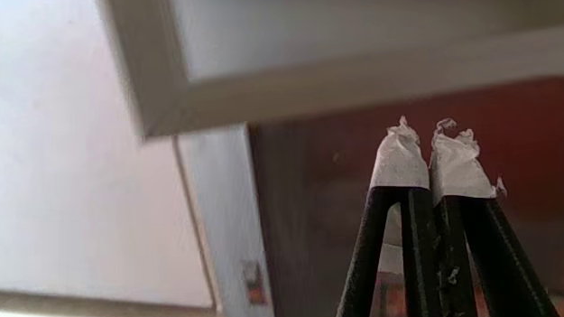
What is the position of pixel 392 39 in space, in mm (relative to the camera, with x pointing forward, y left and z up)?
(338, -65, 70)

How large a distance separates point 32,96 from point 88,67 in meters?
0.120

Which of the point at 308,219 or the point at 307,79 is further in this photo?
the point at 308,219

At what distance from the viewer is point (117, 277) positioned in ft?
3.970

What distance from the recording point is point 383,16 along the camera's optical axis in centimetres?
33.0

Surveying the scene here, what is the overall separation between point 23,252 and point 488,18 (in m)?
1.102

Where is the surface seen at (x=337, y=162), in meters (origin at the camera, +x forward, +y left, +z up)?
(0.633, -0.062, -0.004)

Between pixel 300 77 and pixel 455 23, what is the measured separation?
9.8 centimetres

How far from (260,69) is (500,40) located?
0.493 feet

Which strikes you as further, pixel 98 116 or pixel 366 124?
pixel 98 116

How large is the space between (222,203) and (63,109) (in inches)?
15.39

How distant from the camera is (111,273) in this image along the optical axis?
1205 mm

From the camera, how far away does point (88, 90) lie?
3.060ft

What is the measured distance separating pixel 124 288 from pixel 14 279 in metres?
0.229

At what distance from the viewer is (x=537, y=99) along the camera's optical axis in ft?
1.746

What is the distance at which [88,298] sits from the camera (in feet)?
4.181

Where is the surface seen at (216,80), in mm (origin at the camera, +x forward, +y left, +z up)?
(337, 35, 43)

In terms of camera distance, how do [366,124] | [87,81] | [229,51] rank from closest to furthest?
[229,51] → [366,124] → [87,81]

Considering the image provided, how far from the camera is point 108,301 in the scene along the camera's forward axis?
126.6 centimetres

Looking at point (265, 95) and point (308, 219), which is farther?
point (308, 219)

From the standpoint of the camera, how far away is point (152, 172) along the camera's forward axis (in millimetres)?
1009

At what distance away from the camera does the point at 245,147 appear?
25.46 inches

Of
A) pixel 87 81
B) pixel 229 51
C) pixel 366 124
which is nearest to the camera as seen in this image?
pixel 229 51
